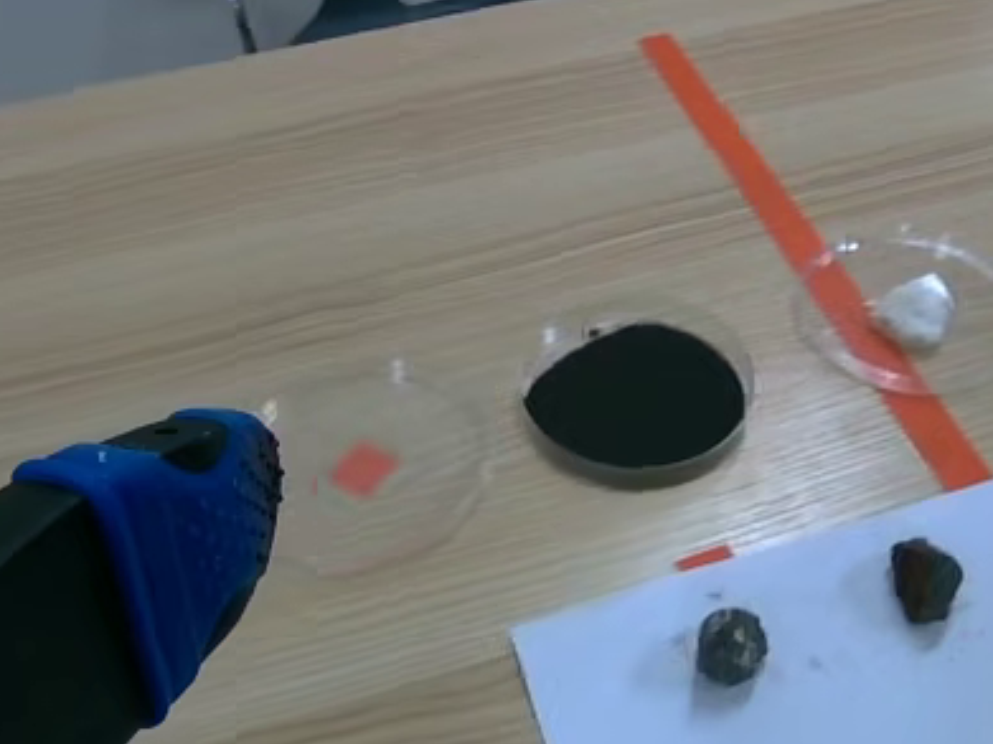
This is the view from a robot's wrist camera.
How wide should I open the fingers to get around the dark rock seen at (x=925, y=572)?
Looks like 0.8 inches.
